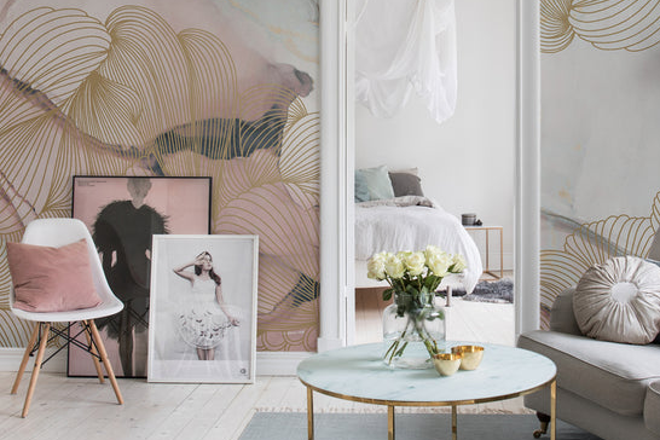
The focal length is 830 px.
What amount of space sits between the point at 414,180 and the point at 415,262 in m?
4.83

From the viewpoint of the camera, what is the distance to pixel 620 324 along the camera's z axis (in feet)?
9.66

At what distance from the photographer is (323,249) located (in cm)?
421

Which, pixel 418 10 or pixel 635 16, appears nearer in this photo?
pixel 635 16

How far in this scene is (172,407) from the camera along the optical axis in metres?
3.78

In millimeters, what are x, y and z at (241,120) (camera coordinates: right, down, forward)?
(-441, -506, 4241)

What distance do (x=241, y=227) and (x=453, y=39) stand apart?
10.5 ft

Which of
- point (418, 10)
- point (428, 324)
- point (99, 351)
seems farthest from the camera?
point (418, 10)

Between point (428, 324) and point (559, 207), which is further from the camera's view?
point (559, 207)

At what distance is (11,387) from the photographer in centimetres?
418

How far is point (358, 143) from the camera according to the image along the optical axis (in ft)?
25.2

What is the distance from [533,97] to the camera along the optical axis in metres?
4.07

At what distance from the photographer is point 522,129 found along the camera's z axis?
408 cm

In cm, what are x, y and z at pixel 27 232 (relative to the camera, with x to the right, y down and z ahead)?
(-139, 5, 408)

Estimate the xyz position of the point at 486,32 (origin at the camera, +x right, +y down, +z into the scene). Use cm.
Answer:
(146, -176, 756)

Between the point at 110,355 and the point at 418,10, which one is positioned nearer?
the point at 110,355

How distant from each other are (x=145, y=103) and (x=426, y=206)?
2.73 meters

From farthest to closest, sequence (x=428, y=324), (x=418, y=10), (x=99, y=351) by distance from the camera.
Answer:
1. (x=418, y=10)
2. (x=99, y=351)
3. (x=428, y=324)

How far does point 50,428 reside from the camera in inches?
139

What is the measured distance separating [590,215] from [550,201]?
217 millimetres

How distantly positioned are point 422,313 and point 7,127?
2.74 meters

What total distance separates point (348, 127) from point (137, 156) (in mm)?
1073

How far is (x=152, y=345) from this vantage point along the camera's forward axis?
13.8ft
